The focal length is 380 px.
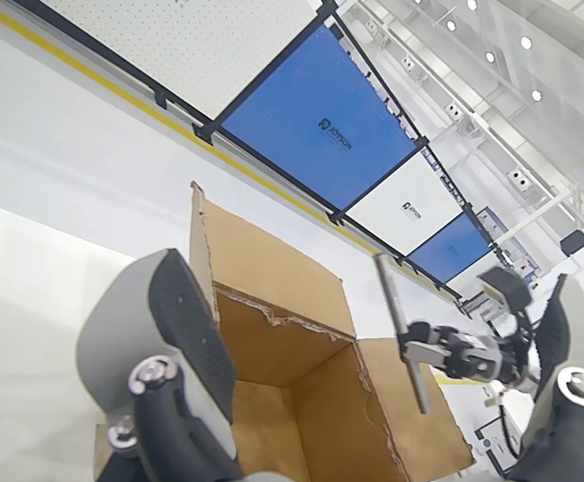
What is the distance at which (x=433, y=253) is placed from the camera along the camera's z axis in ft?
14.394

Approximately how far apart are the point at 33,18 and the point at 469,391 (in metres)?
4.048

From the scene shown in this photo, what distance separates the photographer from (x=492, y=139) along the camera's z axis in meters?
7.822

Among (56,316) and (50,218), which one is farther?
(50,218)

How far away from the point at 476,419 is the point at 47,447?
3469mm

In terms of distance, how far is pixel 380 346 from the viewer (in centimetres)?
61.1

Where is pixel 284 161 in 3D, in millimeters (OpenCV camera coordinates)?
(-44, -590, 2898)

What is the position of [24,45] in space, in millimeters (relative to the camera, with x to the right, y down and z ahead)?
(-1114, -818, 1799)

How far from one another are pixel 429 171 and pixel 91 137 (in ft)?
8.625

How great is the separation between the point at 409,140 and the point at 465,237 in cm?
187.8

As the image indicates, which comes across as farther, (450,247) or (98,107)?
(450,247)

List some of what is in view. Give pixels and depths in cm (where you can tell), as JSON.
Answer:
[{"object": "box", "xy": [301, 348], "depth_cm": 57.3}, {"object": "rod", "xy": [392, 293]}]

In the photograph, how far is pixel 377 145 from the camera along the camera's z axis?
299.3 cm

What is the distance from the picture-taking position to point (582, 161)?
7.048 meters

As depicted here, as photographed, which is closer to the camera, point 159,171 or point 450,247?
point 159,171

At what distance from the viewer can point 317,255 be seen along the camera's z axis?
2727 millimetres

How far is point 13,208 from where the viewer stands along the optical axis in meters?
1.251

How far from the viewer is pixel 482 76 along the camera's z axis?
332.29 inches
